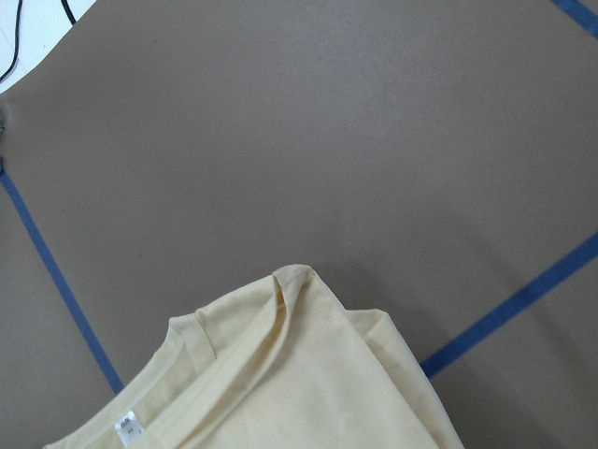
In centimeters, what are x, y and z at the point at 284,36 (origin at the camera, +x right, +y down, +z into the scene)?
(-1.1, -13.7, 31.7)

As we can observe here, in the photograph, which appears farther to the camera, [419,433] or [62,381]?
[62,381]

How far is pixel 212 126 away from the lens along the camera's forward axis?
1.072ft

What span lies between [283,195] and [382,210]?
0.227ft

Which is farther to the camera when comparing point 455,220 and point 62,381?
point 62,381

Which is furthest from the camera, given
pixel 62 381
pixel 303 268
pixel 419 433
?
pixel 62 381

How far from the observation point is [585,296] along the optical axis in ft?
0.776

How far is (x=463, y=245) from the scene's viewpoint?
26.0cm

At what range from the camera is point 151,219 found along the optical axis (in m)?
0.334

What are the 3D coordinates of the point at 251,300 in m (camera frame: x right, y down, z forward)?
(-0.033, 0.053, 0.296)

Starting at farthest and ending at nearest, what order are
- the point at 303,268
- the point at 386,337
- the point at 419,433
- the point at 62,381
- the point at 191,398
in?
the point at 62,381
the point at 191,398
the point at 303,268
the point at 386,337
the point at 419,433

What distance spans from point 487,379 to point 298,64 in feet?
0.784

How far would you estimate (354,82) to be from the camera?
29.5 cm

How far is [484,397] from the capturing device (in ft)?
0.807

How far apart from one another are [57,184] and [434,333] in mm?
324

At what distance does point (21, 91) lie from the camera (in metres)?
0.397

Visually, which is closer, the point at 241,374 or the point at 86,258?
the point at 241,374

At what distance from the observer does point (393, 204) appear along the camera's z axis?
0.276 meters

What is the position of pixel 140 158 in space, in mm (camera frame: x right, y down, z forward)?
(-127, -51, 345)

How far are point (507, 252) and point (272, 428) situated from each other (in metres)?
0.183

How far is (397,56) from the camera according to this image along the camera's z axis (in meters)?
0.288

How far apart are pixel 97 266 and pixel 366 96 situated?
244 mm

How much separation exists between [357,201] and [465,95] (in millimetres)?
94
